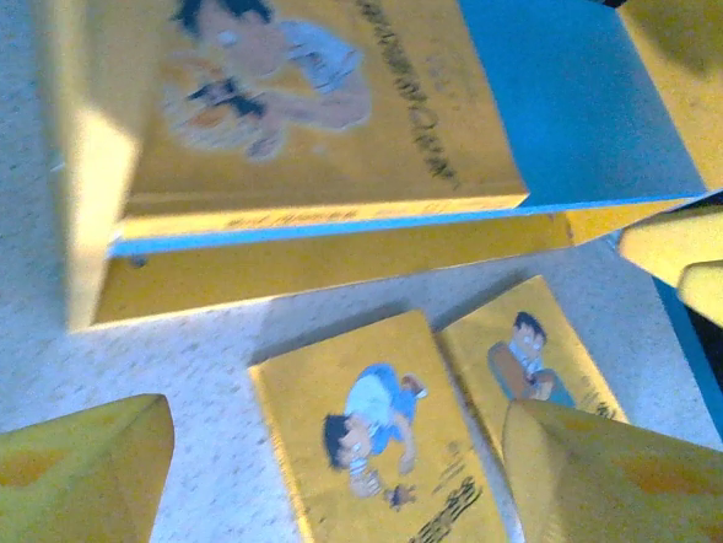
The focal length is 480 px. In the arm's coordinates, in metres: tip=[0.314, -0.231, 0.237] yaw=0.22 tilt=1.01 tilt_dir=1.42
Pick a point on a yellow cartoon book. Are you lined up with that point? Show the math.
Yellow cartoon book: pixel (381, 466)
Going straight down, the gripper lands at: (141, 452)
Offset right in the picture: about 0.152 m
Offset up in the picture: about -0.005 m
Picture right, in the arm's axes = (cos(yaw), sin(yaw)) = (cos(0.22), sin(0.22)) = (0.976, 0.218)
Picture up, in the arm's axes = (-sin(yaw), cos(yaw)) = (-0.218, 0.976)
Move = offset right * picture right + offset up * picture up = 0.152 * (0.976, 0.218) + (-0.005) * (-0.218, 0.976) = (0.149, 0.028) m
New position = tip + move = (0.314, -0.231) + (0.149, 0.028) = (0.463, -0.203) m
Length of the move = sqrt(0.149^2 + 0.028^2) = 0.152 m
Lined up (within 0.02 m)? 0.152 >= 0.02, so no
